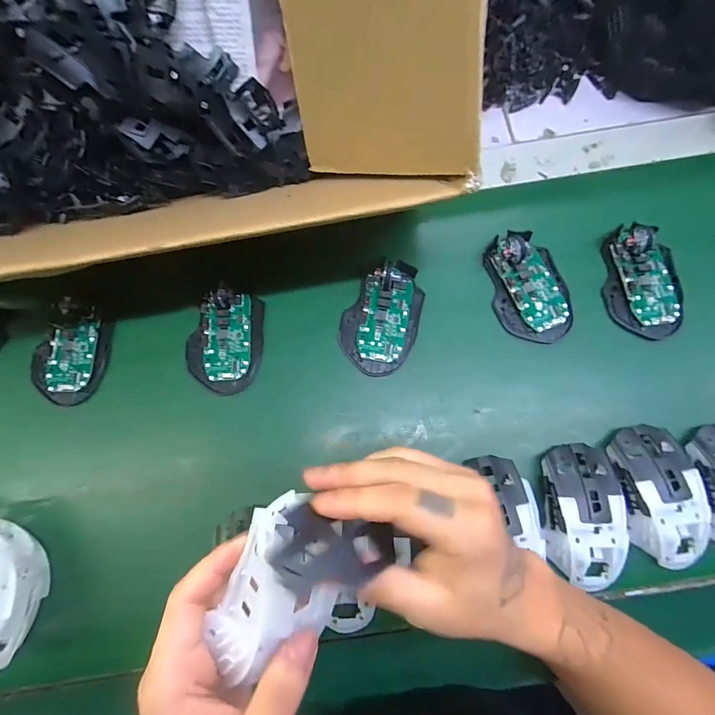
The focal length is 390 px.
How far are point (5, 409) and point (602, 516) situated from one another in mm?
544

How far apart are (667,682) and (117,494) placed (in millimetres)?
447

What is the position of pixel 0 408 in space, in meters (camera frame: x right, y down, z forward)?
(-0.344, 0.049, 0.377)

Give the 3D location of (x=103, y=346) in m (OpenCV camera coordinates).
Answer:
(-0.254, -0.011, 0.390)

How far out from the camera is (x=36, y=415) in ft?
1.224

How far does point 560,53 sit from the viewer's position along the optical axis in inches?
17.57

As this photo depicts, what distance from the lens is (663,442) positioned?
1.132 ft

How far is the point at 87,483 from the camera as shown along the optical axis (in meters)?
0.366

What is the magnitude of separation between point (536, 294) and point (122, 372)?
41.9 cm

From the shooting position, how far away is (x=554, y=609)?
0.220 m

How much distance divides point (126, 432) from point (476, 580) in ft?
1.133

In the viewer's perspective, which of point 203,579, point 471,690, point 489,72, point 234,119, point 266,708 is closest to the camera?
point 266,708

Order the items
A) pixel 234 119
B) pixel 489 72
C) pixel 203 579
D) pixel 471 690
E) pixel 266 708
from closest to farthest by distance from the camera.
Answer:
1. pixel 266 708
2. pixel 203 579
3. pixel 471 690
4. pixel 234 119
5. pixel 489 72

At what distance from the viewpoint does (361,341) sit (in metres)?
0.379

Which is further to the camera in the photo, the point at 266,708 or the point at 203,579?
the point at 203,579

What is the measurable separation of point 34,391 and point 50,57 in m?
0.287

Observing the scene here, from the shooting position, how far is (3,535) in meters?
0.322

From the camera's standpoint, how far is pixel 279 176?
0.362m

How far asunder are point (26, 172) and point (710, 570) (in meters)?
0.685

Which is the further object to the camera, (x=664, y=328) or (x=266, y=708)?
(x=664, y=328)

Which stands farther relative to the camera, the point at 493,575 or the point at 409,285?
the point at 409,285

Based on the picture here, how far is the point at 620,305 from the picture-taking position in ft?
1.258

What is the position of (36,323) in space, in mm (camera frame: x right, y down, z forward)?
(-323, -34, 393)
